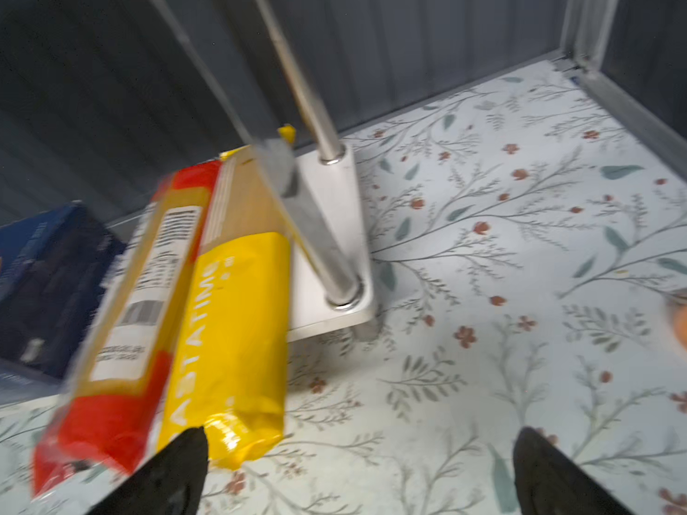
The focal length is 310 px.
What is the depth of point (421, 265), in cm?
29.6
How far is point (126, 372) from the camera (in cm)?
21.4
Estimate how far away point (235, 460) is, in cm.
17.3
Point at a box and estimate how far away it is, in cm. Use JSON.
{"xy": [14, 286], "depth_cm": 23.3}
